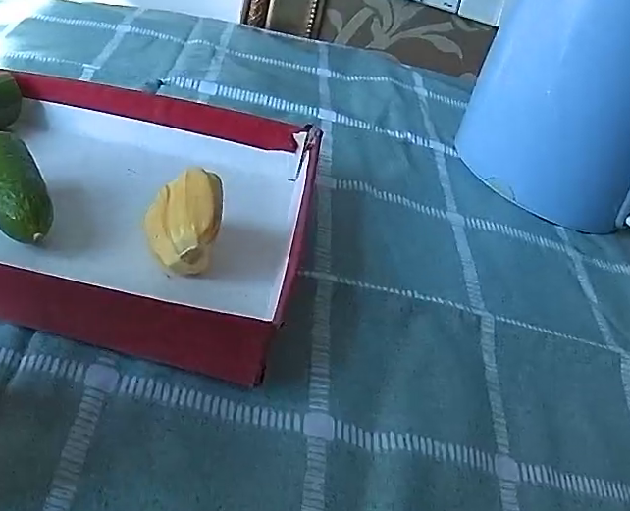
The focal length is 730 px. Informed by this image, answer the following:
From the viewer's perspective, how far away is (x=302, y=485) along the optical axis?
0.881 ft

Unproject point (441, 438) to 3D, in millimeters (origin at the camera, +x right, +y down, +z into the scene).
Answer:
(56, 77, 309)

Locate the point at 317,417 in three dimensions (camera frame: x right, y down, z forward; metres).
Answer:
(0.002, 0.066, 0.299)

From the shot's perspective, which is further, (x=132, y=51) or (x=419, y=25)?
(x=419, y=25)

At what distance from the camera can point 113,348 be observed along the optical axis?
11.49 inches

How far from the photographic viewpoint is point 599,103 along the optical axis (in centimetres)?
48.5

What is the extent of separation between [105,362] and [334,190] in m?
0.214

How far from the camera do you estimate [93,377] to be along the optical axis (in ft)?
0.927

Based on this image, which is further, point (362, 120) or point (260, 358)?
point (362, 120)

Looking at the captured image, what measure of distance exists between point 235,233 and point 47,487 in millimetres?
183

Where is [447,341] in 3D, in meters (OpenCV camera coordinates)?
(0.067, 0.041, 0.365)

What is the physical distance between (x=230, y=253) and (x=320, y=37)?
0.471 meters

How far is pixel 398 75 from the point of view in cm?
66.8

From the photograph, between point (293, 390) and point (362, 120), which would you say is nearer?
point (293, 390)

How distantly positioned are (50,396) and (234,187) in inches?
7.37

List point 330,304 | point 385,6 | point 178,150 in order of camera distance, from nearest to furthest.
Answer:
point 330,304, point 178,150, point 385,6

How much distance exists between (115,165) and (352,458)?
0.738 feet

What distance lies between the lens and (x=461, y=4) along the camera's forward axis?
2.452 feet

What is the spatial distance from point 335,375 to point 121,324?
9.8 cm

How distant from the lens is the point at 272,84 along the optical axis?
57.9 centimetres

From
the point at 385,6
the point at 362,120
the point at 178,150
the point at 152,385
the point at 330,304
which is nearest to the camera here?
the point at 152,385

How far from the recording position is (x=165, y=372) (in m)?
0.296

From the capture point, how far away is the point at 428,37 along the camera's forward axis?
30.49 inches
